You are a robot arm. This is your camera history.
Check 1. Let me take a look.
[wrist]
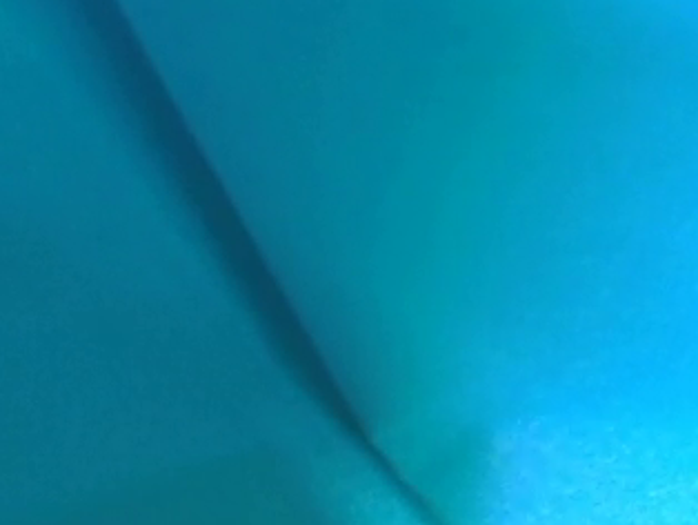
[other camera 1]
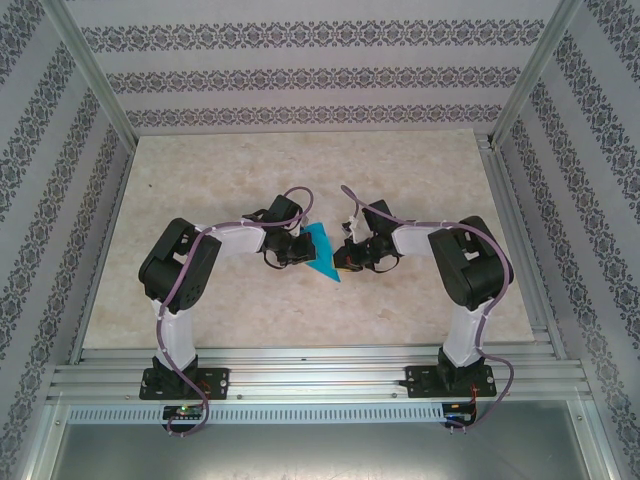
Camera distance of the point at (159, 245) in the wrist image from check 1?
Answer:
7.4 cm
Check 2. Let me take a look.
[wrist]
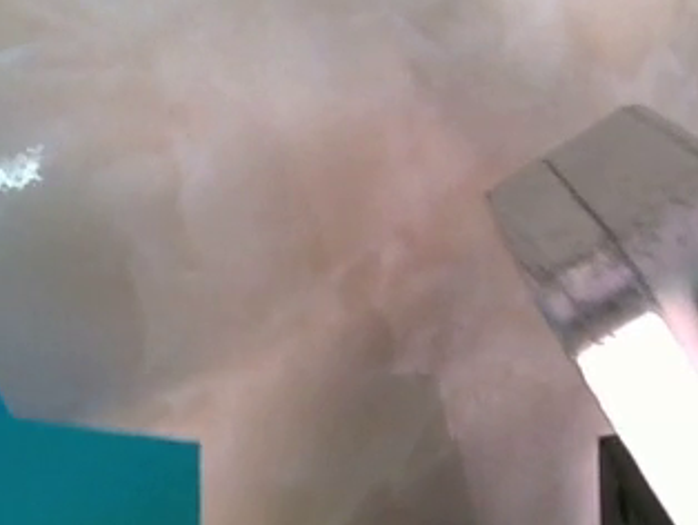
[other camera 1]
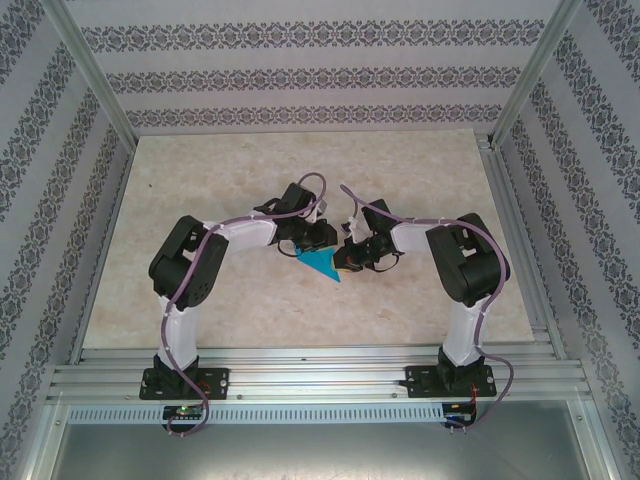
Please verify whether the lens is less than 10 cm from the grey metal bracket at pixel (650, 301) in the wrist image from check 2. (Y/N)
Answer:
Y
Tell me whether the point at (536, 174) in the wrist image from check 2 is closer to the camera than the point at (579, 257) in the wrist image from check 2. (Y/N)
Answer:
N
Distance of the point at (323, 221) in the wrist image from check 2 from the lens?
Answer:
13.2 cm
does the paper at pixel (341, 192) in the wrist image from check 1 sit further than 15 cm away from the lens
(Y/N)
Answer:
N
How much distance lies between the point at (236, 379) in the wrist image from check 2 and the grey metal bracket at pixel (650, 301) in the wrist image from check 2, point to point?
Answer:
6.7 cm
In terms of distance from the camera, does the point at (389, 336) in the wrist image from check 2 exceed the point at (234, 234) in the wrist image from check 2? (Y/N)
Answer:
Y
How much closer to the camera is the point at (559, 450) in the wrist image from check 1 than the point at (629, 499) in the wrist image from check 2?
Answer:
3.0 cm
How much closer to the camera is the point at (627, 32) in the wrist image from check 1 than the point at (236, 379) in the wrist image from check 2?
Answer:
3.0 cm
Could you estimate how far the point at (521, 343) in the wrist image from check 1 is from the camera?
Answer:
9.4 cm
